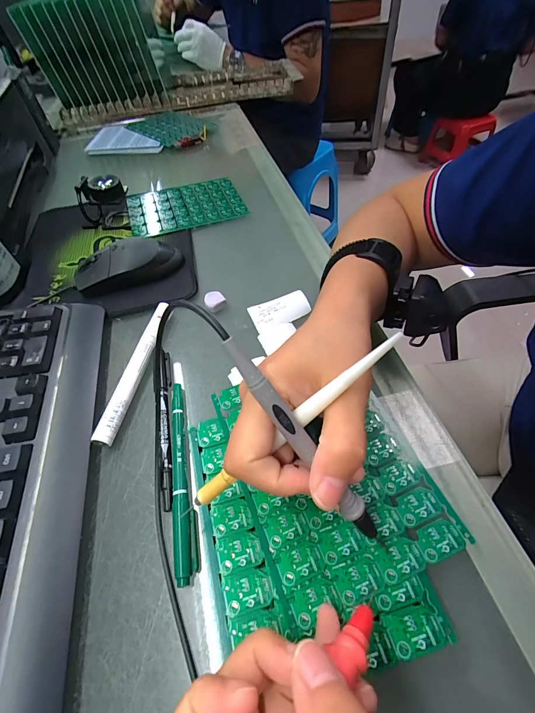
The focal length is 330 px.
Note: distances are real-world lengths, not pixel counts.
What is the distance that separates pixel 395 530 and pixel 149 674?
15.4 cm

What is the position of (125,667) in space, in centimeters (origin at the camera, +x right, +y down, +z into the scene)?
(-7.6, 16.7, 17.6)

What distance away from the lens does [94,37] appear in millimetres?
583

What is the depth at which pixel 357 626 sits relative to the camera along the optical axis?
0.140 meters

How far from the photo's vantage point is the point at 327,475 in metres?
0.148

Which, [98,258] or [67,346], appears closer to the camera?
[67,346]

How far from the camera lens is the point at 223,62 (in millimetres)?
808

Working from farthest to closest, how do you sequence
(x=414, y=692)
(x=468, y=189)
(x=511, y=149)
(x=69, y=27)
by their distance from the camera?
(x=69, y=27), (x=468, y=189), (x=511, y=149), (x=414, y=692)

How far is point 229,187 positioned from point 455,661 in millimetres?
535

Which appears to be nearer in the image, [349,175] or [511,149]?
[511,149]

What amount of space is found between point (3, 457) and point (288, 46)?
1.086 m

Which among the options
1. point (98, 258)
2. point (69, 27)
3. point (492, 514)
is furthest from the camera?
point (69, 27)

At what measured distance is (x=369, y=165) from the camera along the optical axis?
6.115 feet

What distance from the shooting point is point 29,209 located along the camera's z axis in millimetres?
466

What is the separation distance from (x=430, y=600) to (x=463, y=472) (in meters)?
0.089

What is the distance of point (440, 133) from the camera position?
1.873m

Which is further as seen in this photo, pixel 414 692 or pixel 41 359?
pixel 41 359

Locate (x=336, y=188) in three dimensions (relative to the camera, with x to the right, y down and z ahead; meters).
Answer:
(0.284, -0.690, 1.346)

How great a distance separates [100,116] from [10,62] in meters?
0.341

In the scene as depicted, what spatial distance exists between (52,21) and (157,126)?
0.228m

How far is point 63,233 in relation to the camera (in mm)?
436

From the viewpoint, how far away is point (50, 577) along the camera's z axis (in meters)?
0.191

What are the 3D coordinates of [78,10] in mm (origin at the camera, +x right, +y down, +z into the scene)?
(-319, -586, 554)
